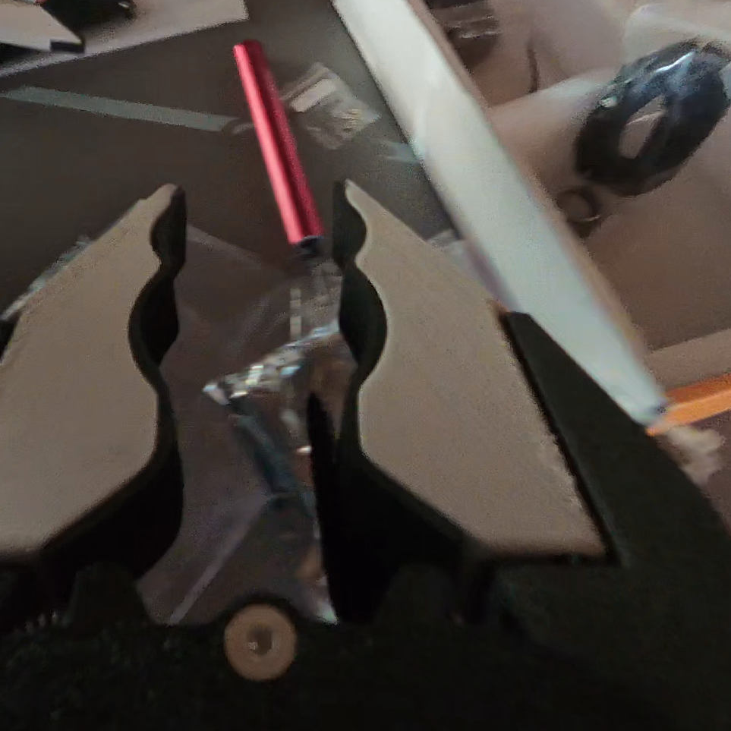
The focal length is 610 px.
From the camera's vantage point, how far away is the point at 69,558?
0.06 meters

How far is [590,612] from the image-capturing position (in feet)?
0.22

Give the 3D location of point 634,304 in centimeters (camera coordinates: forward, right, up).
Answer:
(32.8, 12.8, 3.5)

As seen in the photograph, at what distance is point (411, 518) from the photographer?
0.238ft

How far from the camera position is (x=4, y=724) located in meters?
0.05

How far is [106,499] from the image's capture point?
0.220ft

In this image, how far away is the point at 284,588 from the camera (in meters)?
0.29

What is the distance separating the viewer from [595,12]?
0.32m

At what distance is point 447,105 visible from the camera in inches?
11.46

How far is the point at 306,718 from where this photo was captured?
2.08 inches
